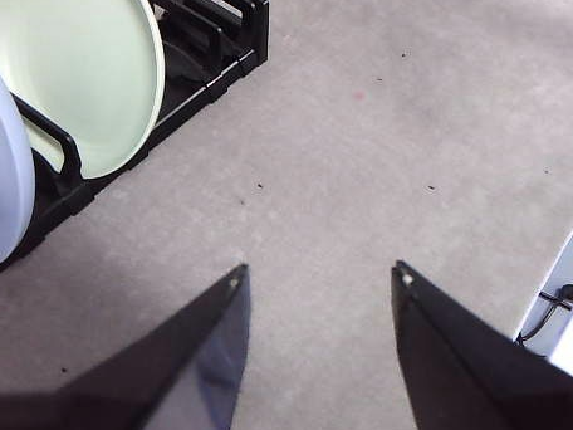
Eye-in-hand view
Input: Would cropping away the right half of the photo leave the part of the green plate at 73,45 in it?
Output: yes
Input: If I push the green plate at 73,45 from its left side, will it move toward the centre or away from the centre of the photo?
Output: toward the centre
